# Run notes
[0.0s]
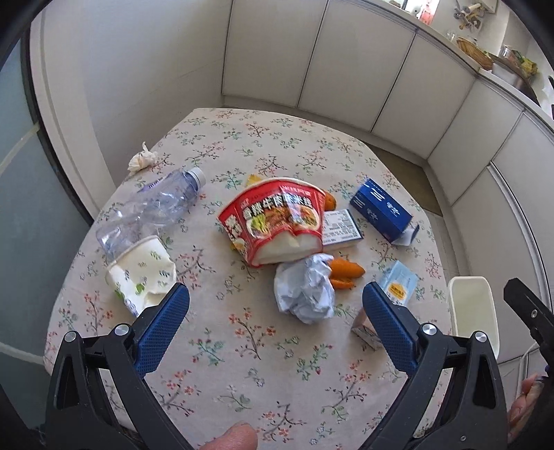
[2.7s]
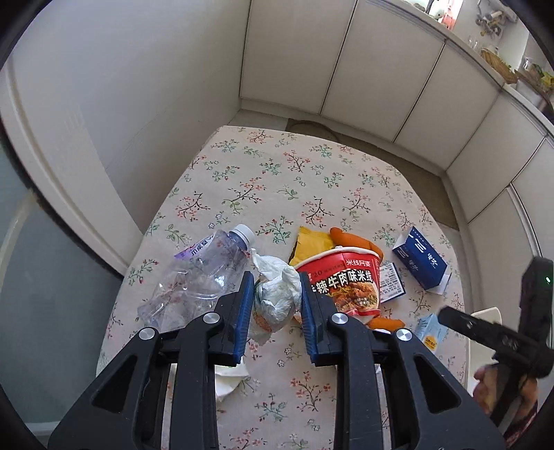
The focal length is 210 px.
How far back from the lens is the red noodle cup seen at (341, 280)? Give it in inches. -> 8.8in.
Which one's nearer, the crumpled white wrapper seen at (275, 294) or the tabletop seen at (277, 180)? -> The crumpled white wrapper.
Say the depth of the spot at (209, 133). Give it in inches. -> 28.7in.
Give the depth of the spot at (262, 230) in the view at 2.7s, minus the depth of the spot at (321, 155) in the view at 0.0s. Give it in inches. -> -3.8in.
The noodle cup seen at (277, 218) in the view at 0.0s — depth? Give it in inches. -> 9.1in.
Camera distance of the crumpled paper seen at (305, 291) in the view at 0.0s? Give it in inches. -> 7.4in.
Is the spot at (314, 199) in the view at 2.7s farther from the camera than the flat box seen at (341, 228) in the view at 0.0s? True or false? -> True.
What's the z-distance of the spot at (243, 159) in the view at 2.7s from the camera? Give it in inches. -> 15.3in.
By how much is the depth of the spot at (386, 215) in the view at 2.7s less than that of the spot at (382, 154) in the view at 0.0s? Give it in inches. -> 24.9in.
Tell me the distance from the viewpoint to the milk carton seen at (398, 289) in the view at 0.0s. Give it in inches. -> 9.6in.
